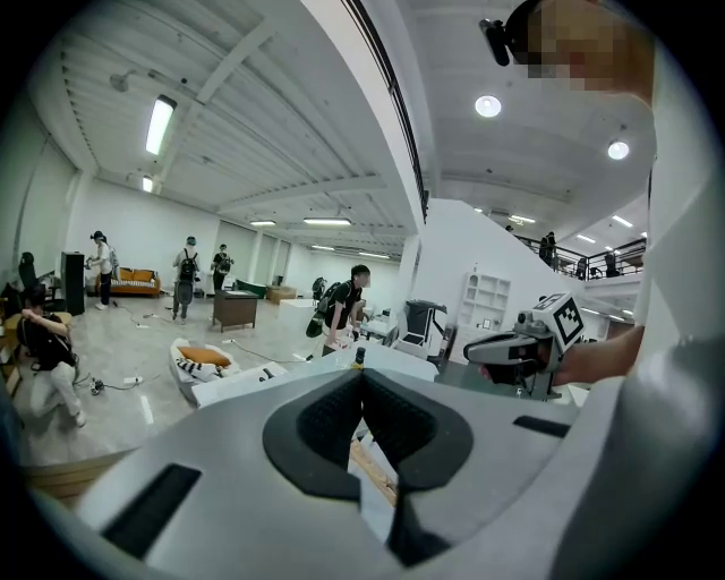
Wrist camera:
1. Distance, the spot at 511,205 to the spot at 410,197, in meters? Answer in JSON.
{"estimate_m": 7.32}
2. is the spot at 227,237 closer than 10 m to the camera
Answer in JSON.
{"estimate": true}
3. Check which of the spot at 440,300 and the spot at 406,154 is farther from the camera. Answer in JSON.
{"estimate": "spot at 440,300"}
